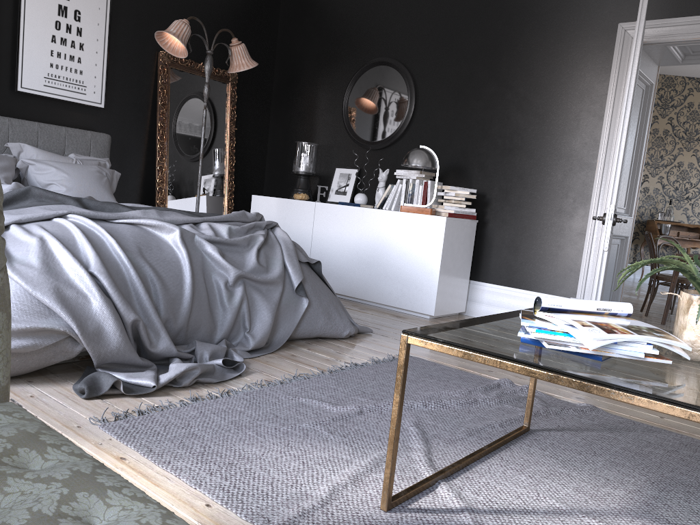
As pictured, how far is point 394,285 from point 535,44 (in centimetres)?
240

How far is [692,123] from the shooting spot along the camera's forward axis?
1136 centimetres

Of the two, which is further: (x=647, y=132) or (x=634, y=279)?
(x=634, y=279)

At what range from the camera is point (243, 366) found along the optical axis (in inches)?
121

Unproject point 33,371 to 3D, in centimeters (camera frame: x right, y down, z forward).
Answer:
(-144, 44, 276)

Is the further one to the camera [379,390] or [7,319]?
[379,390]

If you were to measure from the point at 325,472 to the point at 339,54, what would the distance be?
5429mm

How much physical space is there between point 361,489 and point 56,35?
4.91 m

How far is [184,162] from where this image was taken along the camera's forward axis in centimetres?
627

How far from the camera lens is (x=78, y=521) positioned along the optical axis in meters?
0.84

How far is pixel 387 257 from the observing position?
213 inches

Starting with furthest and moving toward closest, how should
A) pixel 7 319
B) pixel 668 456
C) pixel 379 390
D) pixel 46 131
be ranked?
pixel 46 131 → pixel 379 390 → pixel 668 456 → pixel 7 319

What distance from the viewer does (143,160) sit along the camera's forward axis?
6037mm

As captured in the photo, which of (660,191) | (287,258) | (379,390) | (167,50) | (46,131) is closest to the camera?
(379,390)

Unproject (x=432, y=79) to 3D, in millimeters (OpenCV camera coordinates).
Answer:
(792, -1875, 5827)

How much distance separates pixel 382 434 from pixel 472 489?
0.50 m

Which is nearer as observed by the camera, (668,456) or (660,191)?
(668,456)

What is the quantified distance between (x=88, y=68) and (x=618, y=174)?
14.8 feet

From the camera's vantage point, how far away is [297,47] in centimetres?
693

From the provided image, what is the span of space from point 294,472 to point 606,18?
4.48 metres

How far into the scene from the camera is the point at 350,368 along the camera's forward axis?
3.39 metres

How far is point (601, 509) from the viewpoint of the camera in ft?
6.56

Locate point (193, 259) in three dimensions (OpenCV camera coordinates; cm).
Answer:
(-87, -8, 336)
